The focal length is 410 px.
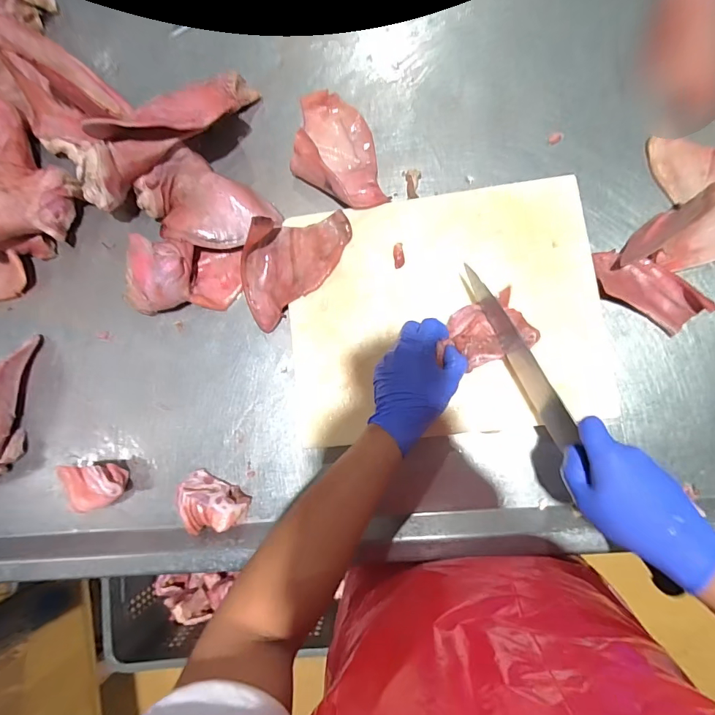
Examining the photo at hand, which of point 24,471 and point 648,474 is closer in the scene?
point 648,474

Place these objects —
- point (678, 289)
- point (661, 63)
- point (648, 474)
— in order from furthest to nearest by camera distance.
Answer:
point (661, 63)
point (678, 289)
point (648, 474)

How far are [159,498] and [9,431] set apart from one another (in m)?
0.217

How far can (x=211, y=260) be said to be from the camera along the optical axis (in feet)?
1.833

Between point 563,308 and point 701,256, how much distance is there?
16.7 centimetres

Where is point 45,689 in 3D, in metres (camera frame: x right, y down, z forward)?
(-0.741, 0.790, 0.970)

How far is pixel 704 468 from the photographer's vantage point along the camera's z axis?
0.471 m

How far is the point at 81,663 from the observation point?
1.046m

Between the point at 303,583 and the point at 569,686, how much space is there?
7.78 inches

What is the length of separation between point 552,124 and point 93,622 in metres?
1.494

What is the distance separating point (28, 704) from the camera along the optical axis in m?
0.939

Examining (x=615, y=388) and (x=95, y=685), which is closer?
(x=615, y=388)

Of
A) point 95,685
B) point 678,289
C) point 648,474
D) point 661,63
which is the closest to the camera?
point 648,474

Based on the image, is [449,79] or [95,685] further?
[95,685]

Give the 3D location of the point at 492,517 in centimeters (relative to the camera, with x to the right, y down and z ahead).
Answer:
(16.0, 19.1, 48.6)

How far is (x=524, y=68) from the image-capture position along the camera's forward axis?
1.836 feet

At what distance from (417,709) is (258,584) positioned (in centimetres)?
16.5

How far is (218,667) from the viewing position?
275mm

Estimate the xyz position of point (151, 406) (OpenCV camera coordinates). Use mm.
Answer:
(-276, 66, 548)

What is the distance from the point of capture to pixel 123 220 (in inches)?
23.03

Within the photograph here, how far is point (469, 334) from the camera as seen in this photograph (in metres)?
0.469

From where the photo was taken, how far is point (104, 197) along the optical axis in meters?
0.512

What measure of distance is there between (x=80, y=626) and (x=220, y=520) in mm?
943
